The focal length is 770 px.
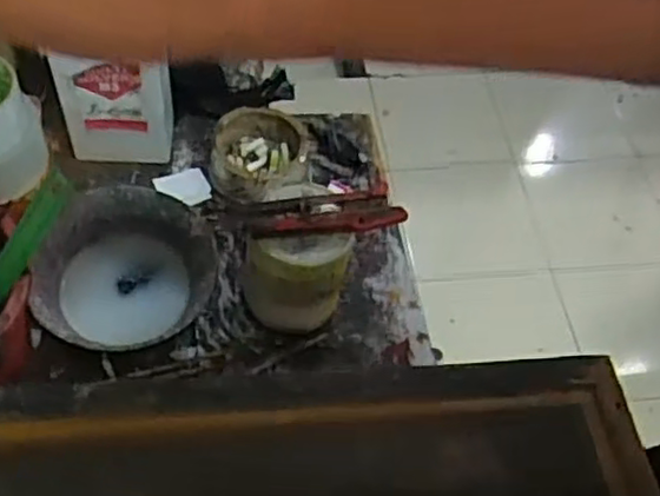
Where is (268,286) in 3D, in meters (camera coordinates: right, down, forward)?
(-0.051, 0.032, 0.626)

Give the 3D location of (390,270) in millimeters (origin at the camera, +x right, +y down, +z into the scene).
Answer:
(55, 21, 724)

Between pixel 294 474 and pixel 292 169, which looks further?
pixel 292 169

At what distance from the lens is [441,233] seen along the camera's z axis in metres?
1.616

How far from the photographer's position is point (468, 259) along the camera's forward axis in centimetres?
168.5

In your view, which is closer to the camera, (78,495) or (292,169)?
(78,495)

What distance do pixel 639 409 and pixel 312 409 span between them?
1237 mm

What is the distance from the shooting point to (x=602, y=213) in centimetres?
167.6

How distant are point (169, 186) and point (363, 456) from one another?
1.076ft

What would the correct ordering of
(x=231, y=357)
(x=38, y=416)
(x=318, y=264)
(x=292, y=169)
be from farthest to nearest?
(x=292, y=169) > (x=231, y=357) > (x=318, y=264) > (x=38, y=416)

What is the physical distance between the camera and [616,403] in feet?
1.716

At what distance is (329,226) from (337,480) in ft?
0.639

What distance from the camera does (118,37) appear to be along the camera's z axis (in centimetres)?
21.0

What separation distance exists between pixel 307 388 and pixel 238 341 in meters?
0.183

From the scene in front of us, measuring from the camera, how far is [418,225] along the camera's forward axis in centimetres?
158.1

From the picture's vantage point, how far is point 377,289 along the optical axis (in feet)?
2.337

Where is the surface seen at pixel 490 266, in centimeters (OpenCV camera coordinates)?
(34.5, 4.3, 171.3)

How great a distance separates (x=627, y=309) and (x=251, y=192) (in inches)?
52.97

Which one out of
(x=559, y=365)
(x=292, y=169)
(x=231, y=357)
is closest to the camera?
(x=559, y=365)

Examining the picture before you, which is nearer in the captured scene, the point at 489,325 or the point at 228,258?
the point at 228,258

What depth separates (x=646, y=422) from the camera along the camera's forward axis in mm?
1526

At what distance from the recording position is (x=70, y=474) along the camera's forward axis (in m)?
0.559

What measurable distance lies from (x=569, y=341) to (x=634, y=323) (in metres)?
0.164
